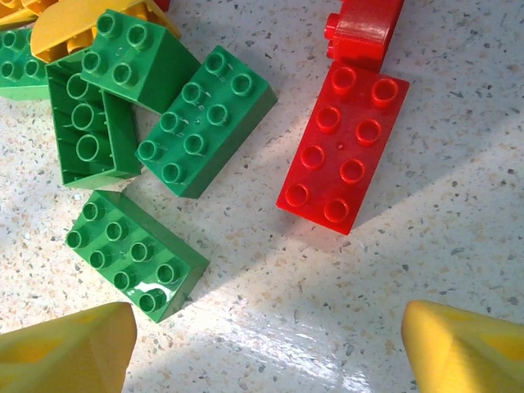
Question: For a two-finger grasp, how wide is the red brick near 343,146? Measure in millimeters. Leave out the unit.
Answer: 31

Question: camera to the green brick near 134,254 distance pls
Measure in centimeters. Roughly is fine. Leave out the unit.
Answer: 14

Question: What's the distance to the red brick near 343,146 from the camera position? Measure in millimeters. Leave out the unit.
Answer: 124

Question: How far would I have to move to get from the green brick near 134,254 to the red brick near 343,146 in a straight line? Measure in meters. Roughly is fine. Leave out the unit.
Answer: 0.10

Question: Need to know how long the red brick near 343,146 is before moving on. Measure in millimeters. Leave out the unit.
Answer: 61

